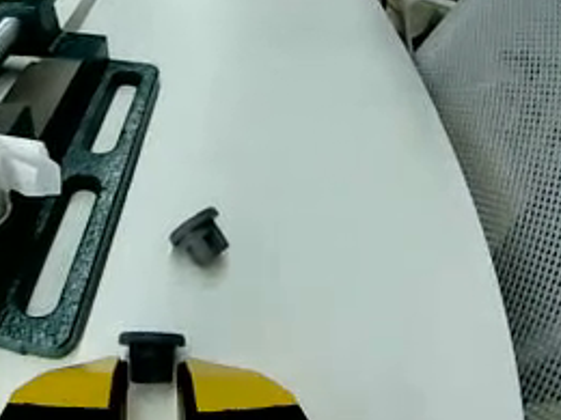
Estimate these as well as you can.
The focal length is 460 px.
Q: From this vantage point, how far off is the small dark rubber stopper at (149, 356) (inches)?
A: 4.8 inches.
Q: I need the actual distance from the spot at (102, 16) to the small dark rubber stopper at (149, 356), not the on-screen one. I need it in inches.
A: 8.9 inches.
Q: depth of the spot at (473, 22)
I need it in inches.
A: 10.4 inches.
Q: I need to know if the spot at (193, 136) is closer than 4.5 inches to the camera. Write 1 for yes and 0 for no.
A: 0
Q: distance between the spot at (193, 136) and the spot at (473, 22) (inches)?
A: 8.0 inches.
Q: How far is the spot at (52, 212) from me, looking through this camera (inches)?
A: 5.8 inches.
Q: The spot at (285, 365): less than 12 inches from camera? Write 1 for yes and 0 for no.
A: 1
Q: Tell me the depth offset from the spot at (234, 408) to the spot at (102, 16). I need it in inches.
A: 6.5 inches.
